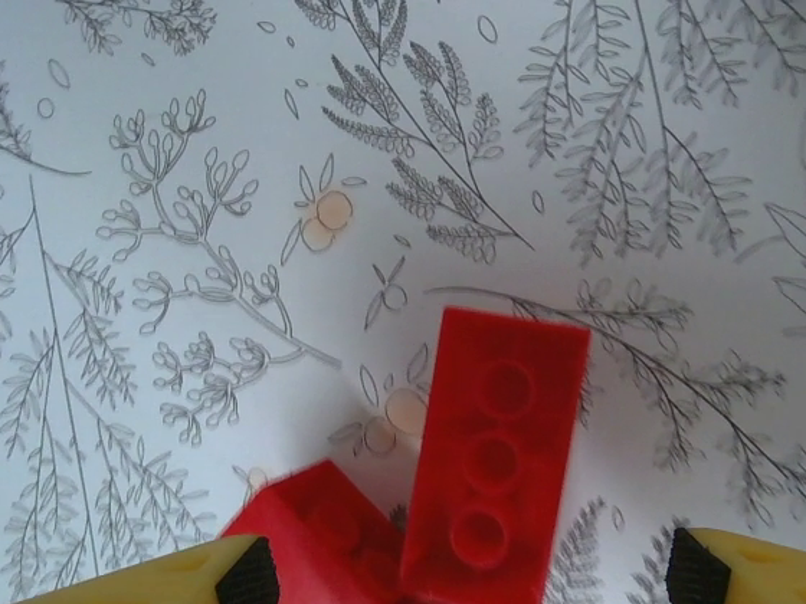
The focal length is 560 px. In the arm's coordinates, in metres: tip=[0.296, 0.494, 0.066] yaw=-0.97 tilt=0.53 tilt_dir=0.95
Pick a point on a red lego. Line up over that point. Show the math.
Red lego: at (495, 460)
Where the gripper would land: (494, 519)
Offset right in the picture ≈ 0.001 m
Offset up in the picture ≈ 0.012 m
Picture right, in the arm's axes = (cos(yaw), sin(yaw)) = (cos(-0.97), sin(-0.97)) = (0.565, -0.825)
Picture up, in the arm's axes = (-sin(yaw), cos(yaw)) = (0.825, 0.565)
Move = offset right × picture right + offset up × picture up = 0.001 × (0.565, -0.825) + 0.012 × (0.825, 0.565) = (0.010, 0.006) m
Target = tip + move = (0.296, 0.494) + (0.010, 0.006) = (0.306, 0.500) m
Length of the move = √(0.010² + 0.006²) = 0.012 m
Already lined up (within 0.02 m)? 0.012 < 0.02, so yes
